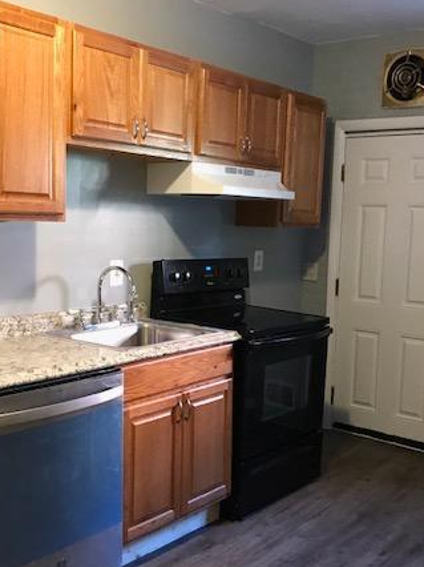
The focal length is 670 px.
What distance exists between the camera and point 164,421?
2.78m

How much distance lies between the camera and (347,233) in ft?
15.0

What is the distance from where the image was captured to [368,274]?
14.7ft

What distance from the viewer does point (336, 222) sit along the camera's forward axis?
458cm

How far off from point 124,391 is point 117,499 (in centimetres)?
41

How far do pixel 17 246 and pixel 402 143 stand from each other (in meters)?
2.56

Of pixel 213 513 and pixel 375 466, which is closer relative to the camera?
pixel 213 513

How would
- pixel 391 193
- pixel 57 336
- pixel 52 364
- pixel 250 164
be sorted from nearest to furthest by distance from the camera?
pixel 52 364
pixel 57 336
pixel 250 164
pixel 391 193

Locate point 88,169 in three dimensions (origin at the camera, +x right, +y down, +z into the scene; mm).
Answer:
(-576, -528, 3147)

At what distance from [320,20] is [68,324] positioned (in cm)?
233

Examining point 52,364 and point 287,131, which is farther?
point 287,131

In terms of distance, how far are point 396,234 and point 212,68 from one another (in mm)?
1735

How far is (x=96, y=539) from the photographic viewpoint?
8.03 ft

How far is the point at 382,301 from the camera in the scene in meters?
4.44

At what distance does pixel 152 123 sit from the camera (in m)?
3.01

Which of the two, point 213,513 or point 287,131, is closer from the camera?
point 213,513

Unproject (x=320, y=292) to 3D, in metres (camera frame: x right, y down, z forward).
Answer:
(0.76, 0.06, 4.68)

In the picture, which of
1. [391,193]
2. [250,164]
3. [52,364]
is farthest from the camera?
[391,193]

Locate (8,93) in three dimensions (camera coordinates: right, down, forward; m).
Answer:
(-0.73, -0.68, 2.43)

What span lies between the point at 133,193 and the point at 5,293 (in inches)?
34.7

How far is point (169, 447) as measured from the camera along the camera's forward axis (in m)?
2.82

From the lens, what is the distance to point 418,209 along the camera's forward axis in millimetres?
4247

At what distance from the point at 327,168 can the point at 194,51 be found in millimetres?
1360
